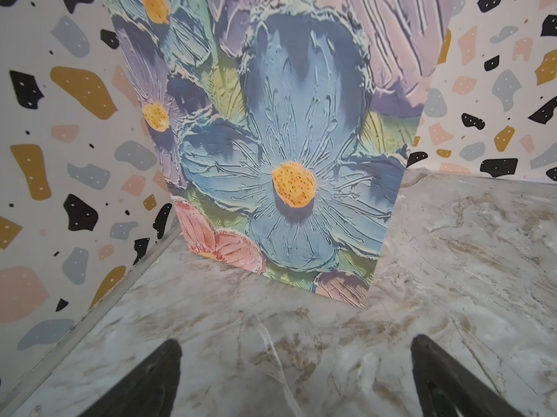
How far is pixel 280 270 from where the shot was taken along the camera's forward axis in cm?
24.5

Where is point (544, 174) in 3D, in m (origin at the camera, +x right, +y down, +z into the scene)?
(0.486, -0.058, 0.395)

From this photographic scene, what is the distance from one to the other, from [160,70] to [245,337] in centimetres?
21.1

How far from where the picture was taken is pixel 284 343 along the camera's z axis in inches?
7.93

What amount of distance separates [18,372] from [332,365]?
308 millimetres

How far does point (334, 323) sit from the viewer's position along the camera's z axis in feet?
0.691

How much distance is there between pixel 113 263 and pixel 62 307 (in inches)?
2.59

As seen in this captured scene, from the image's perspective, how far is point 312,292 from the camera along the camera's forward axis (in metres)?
0.240

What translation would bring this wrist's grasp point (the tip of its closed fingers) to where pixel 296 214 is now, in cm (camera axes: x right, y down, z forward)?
(0.9, -5.0, 10.4)

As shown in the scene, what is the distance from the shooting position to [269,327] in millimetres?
213

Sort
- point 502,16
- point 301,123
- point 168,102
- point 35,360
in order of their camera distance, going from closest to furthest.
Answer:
point 301,123 < point 168,102 < point 35,360 < point 502,16

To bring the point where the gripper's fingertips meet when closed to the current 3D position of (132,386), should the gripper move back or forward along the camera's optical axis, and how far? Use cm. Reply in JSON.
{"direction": "back", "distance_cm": 2.0}

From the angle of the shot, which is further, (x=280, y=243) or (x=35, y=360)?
(x=35, y=360)

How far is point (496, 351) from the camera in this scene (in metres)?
0.179

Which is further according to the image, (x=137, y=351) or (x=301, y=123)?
(x=137, y=351)

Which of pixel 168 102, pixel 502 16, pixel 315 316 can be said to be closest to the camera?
pixel 168 102

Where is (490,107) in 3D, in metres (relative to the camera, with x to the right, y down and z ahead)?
(0.357, -0.159, 0.376)

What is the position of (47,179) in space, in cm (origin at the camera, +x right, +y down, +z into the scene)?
(-23.2, -2.7, 25.5)

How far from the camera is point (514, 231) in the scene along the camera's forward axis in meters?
0.285

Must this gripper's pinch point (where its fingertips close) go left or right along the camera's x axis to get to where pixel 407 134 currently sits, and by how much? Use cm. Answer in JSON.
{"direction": "right", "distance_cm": 6.7}

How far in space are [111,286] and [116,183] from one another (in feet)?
0.422

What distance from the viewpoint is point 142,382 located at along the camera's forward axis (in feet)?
0.239

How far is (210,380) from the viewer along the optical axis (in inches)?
7.25

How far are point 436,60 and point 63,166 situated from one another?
1.117 feet

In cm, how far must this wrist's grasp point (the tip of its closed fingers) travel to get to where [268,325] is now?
13.3

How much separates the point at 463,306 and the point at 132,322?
12.63 inches

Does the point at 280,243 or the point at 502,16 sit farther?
the point at 502,16
